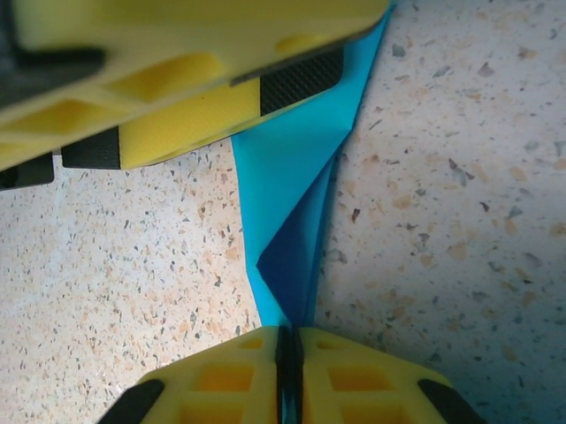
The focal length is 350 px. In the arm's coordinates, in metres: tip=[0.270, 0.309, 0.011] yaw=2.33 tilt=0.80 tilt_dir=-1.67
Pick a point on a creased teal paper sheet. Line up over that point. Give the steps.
Creased teal paper sheet: pixel (286, 155)
Spot straight below the gripper: (298, 340)
Gap right in the image ≈ -0.001 m
Gap up in the image ≈ 0.052 m
Image right, in the arm's axes = (cos(yaw), sin(yaw)) = (cos(2.33), sin(2.33)) = (-0.688, 0.725)
Image up, in the arm's axes = (-sin(yaw), cos(yaw)) = (-0.725, -0.688)
Move = gap right × image right + gap up × image up = -0.001 × (-0.688, 0.725) + 0.052 × (-0.725, -0.688) = (-0.037, -0.037) m
Target = tip + move = (0.270, 0.309) + (-0.037, -0.037) = (0.233, 0.272) m
Length of the move = √((-0.037)² + (-0.037)²) = 0.052 m
Lined up to begin with (within 0.02 m)? 0.052 ≥ 0.02, so no
